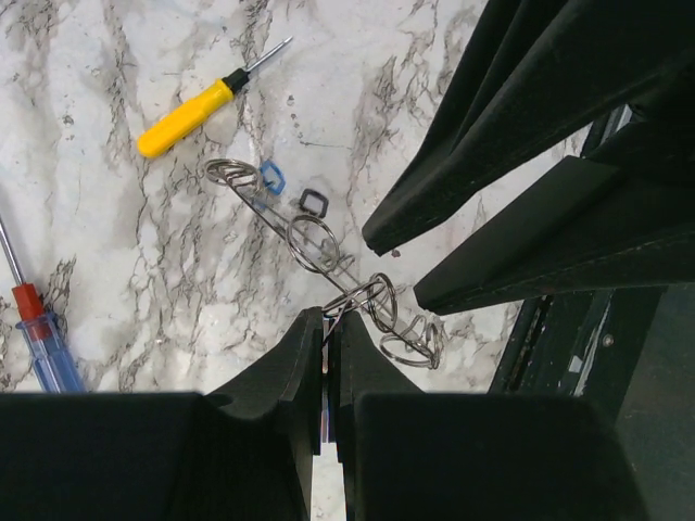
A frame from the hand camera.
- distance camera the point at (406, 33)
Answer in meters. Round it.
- The camera is 0.37 meters from the point at (406, 33).
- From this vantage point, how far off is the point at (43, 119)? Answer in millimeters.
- 311 millimeters.
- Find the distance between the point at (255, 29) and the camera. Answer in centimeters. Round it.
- Roughly 34 centimeters.
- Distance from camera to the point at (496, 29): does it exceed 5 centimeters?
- Yes.
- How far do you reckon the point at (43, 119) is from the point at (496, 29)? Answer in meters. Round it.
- 0.34 meters
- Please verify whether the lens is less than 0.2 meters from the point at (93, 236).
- No.
